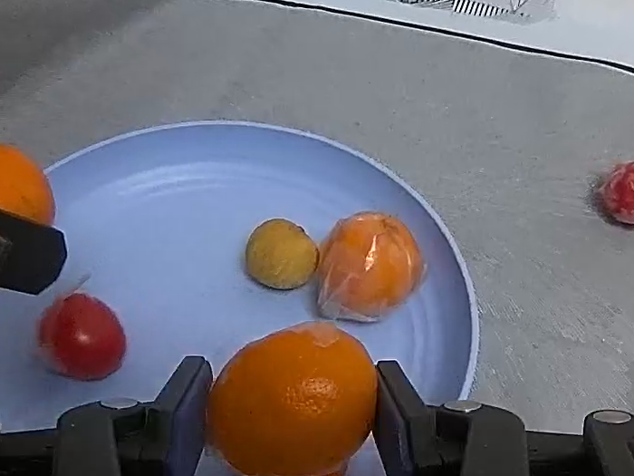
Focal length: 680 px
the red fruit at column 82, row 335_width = 1.3 in
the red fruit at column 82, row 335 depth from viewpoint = 8.9 in
